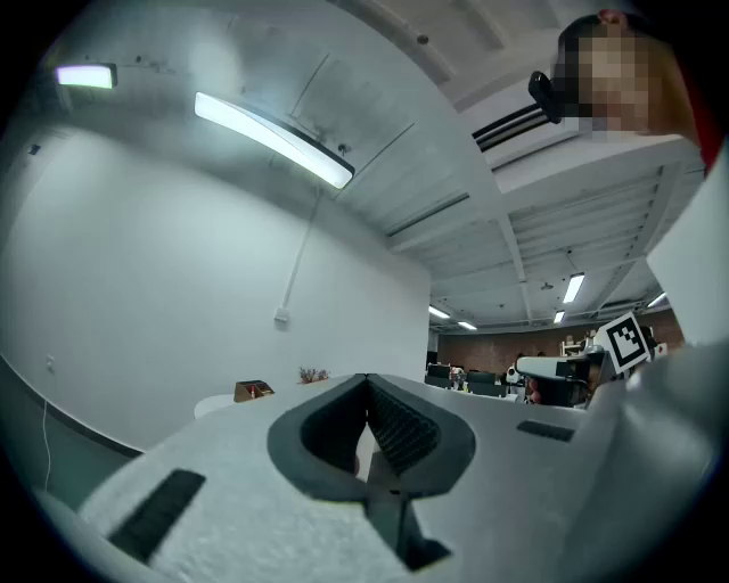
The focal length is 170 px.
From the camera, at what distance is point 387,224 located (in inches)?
81.07

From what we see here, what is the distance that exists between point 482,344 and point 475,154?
5.900m

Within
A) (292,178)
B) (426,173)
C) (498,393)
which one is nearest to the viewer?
(426,173)

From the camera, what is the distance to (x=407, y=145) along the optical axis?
42.80 inches

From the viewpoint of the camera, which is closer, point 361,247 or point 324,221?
point 324,221

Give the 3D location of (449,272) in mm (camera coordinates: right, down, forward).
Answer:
(1552, -295, 2898)

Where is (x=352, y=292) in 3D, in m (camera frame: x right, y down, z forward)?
(-0.107, 0.030, 1.702)

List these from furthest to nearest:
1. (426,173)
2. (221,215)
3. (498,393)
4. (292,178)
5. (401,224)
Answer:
(498,393) > (401,224) > (292,178) > (426,173) > (221,215)

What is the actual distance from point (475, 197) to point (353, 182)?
3.686 feet

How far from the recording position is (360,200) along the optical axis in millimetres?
1755

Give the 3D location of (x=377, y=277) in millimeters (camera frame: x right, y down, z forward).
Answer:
(165, -136, 1964)

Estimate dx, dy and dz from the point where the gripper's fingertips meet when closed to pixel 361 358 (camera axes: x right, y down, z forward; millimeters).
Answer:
(-24, 626, 1502)

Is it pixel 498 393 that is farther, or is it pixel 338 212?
pixel 498 393

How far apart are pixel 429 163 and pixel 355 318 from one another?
1553 mm

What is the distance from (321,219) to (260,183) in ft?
2.224

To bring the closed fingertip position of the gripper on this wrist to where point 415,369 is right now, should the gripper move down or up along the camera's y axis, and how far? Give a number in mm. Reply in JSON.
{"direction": "down", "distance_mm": 1006}

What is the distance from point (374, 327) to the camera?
5.867 ft

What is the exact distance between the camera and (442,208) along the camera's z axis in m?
1.650

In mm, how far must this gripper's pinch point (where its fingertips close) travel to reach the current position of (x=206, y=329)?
1323

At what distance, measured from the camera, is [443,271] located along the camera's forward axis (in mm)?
2887

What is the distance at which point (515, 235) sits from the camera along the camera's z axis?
65.99 inches

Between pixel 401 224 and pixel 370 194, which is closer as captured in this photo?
pixel 370 194

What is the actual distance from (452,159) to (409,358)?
2.098 metres

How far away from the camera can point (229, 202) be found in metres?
1.099

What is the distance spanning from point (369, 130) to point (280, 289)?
4.632 feet

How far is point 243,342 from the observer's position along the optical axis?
1027 millimetres

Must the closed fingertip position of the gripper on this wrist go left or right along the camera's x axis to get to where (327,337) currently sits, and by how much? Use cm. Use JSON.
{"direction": "left", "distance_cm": 31.8}
